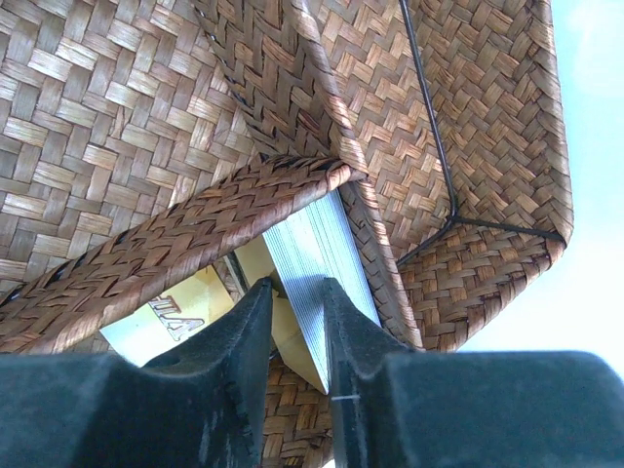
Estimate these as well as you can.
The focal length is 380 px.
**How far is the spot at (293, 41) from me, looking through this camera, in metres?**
Looks like 0.114 metres.

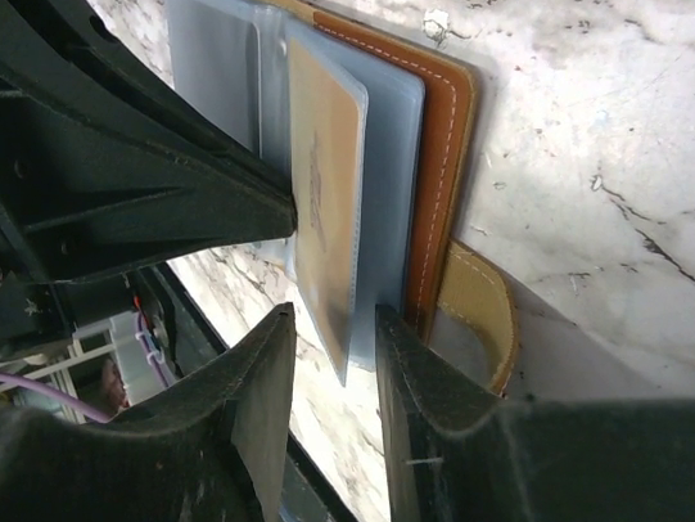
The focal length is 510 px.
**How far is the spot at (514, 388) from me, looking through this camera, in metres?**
Looks like 0.125 metres.

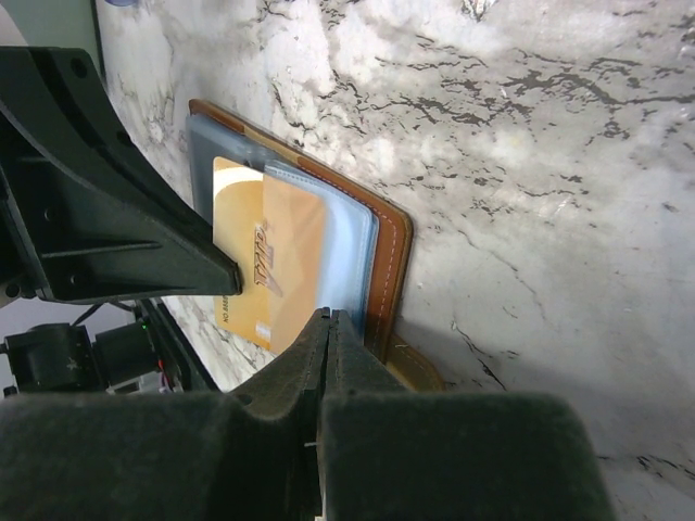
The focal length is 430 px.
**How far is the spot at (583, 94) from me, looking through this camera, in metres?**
Looks like 0.077 metres.

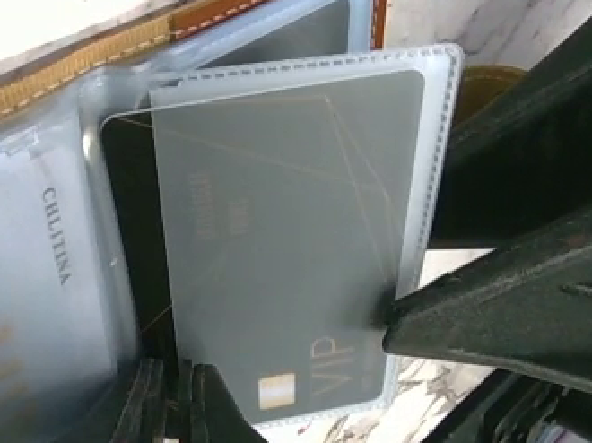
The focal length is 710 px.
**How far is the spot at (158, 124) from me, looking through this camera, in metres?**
Looks like 0.113 metres.

